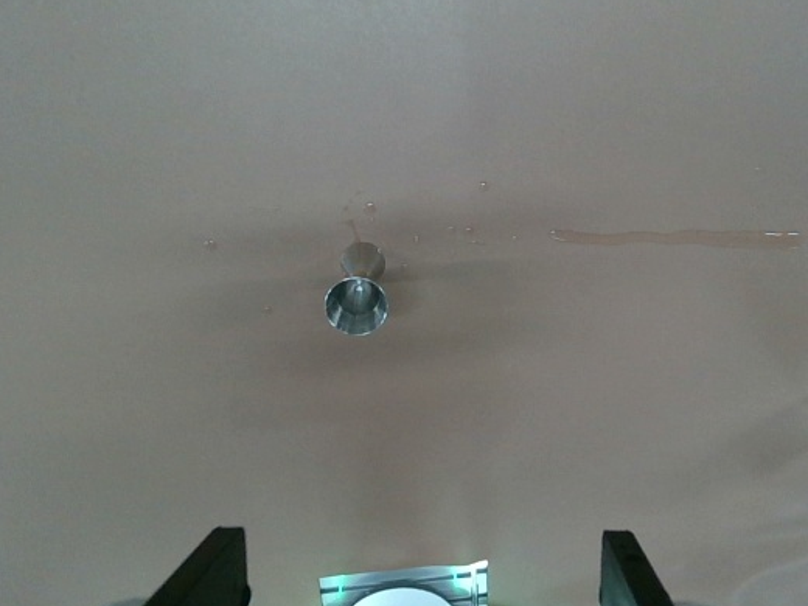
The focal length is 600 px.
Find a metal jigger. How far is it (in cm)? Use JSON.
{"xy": [358, 300], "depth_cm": 47.7}
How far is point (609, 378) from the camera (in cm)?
64.5
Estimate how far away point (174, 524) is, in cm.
65.0
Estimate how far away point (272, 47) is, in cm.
49.4
